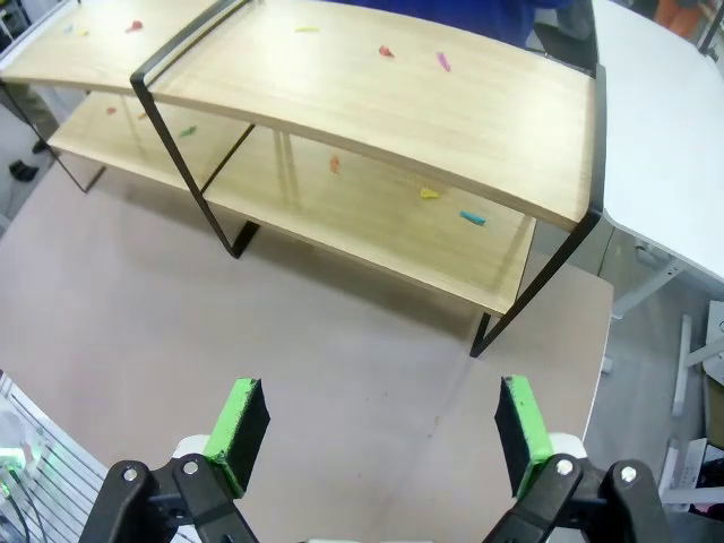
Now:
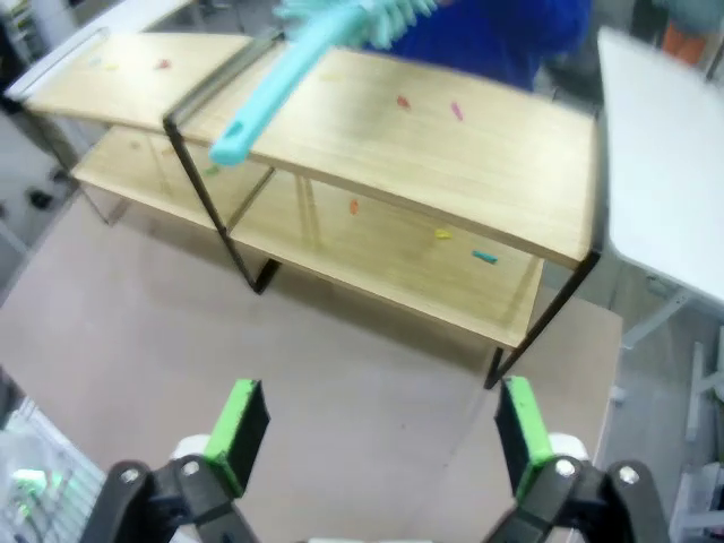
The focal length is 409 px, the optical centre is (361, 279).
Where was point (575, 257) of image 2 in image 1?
[572, 218]
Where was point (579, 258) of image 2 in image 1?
[577, 219]
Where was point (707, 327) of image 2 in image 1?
[695, 301]
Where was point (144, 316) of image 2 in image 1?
[121, 284]
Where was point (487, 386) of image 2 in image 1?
[473, 353]
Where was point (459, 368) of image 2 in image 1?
[446, 334]
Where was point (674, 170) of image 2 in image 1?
[668, 139]
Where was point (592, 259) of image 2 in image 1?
[590, 221]
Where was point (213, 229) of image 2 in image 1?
[189, 191]
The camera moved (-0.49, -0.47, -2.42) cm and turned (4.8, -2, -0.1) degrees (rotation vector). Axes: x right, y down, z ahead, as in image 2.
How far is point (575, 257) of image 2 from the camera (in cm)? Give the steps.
Match in image 1: (572, 218)
Lens distortion: too large to triangulate
Depth ≈ 27.5 cm
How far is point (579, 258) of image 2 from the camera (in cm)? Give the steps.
Match in image 1: (577, 219)
Lens distortion: too large to triangulate
Depth ≈ 27.4 cm
